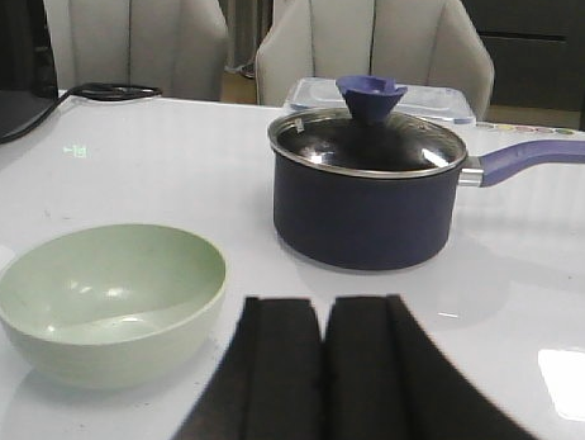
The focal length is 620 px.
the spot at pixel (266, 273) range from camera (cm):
50.8
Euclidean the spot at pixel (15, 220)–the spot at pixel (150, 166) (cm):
16.6
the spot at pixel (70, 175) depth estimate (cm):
66.1
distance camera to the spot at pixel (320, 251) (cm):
51.9
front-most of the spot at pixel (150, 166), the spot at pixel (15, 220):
spot at pixel (15, 220)
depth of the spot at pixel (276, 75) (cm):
127.3
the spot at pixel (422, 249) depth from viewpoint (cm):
51.9
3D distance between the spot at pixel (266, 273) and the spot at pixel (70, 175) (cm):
27.6
